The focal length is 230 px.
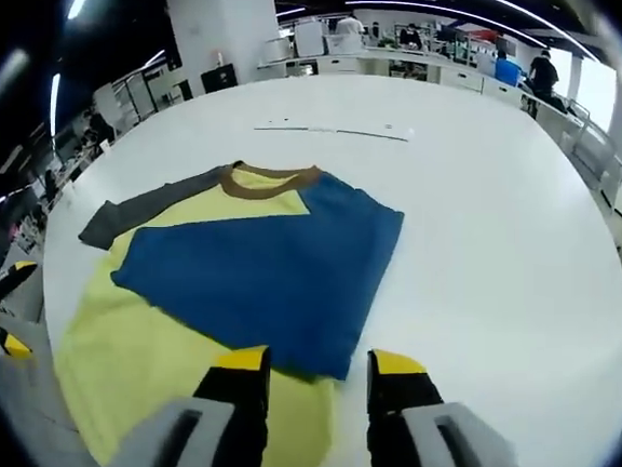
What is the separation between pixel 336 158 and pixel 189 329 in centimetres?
25.8

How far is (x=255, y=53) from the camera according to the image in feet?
6.52

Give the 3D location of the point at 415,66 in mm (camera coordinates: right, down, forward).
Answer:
(1926, -3167, 3098)

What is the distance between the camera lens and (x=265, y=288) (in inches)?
6.41

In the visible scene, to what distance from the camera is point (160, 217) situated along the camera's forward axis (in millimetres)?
260

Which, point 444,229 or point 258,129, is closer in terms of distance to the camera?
point 444,229

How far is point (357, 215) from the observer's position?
198mm

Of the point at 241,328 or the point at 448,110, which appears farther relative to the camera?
the point at 448,110

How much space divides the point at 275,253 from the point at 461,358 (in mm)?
164

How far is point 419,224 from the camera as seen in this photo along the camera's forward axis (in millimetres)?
198

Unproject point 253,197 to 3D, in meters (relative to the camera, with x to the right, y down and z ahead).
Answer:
(-0.065, -0.041, 0.248)

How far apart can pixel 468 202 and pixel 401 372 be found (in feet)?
0.68

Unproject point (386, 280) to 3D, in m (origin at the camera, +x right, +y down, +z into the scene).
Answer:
(0.058, 0.036, 0.167)

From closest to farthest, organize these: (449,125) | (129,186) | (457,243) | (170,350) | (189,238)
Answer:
(170,350) → (457,243) → (189,238) → (449,125) → (129,186)

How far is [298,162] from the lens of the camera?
0.30 m

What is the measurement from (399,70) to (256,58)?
9.294ft

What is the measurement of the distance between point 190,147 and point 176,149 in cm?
5.7

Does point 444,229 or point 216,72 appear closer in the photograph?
point 444,229

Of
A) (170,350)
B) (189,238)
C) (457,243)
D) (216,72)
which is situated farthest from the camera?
(216,72)

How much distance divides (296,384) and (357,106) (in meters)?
0.48

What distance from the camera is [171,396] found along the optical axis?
0.382ft

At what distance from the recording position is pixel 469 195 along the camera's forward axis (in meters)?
0.21

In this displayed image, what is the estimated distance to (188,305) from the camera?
16.3cm
